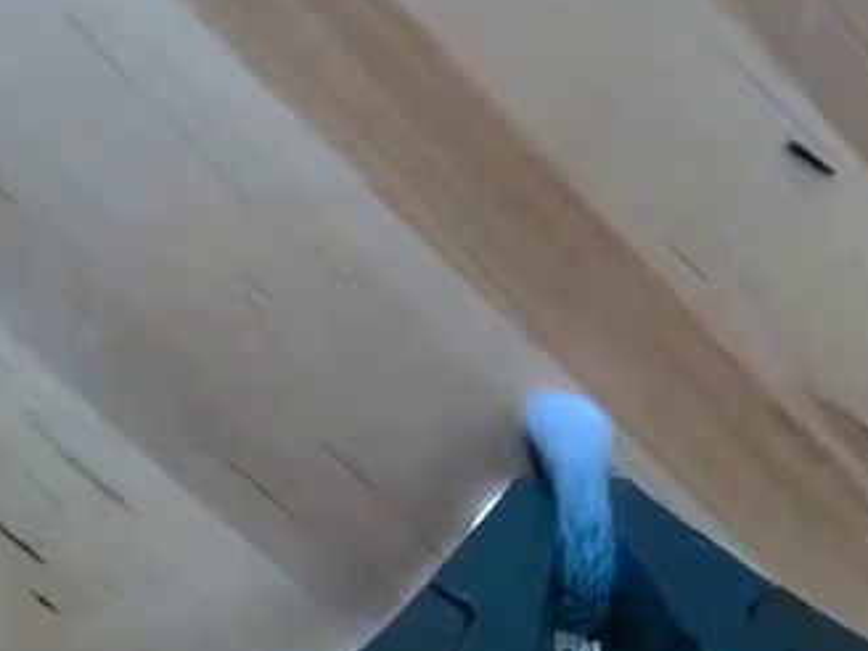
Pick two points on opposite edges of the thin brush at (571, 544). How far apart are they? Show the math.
Physical size ≈ 2.6 cm
Edge pixels: (566, 391), (575, 629)
Size in pixels = √((575 - 566)² + (629 - 391)²) = 238 px
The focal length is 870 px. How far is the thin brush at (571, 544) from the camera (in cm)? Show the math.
Depth = focal length × physical size / size in pixels = 870 × 2.6 / 238 = 9.5 cm
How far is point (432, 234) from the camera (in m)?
0.092
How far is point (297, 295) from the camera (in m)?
0.093
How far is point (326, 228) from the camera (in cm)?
9.2
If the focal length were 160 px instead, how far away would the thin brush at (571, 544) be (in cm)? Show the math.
Depth = focal length × physical size / size in pixels = 160 × 2.6 / 238 = 1.7 cm
